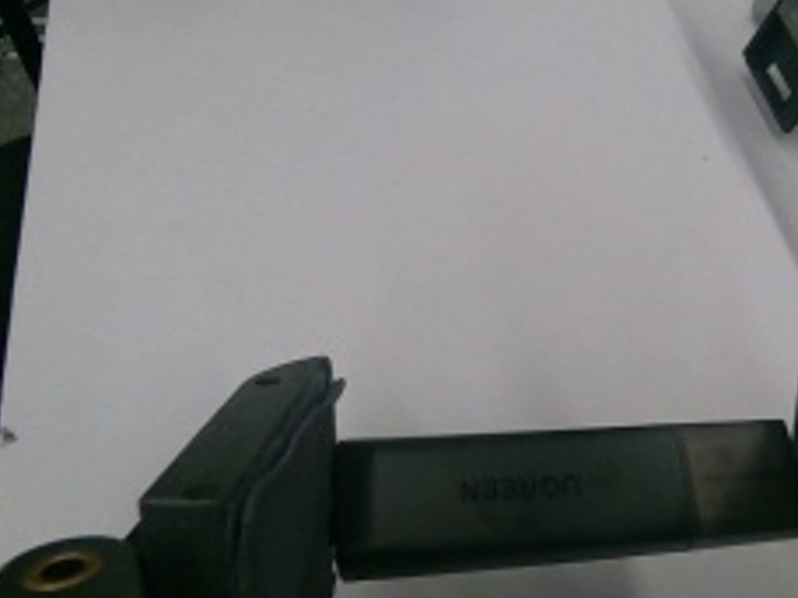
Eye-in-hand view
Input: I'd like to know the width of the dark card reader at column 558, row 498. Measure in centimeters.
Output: 1.4 centimeters
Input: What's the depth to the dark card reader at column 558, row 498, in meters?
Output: 0.084 meters
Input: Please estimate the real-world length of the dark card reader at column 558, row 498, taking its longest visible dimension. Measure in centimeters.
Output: 5.3 centimeters
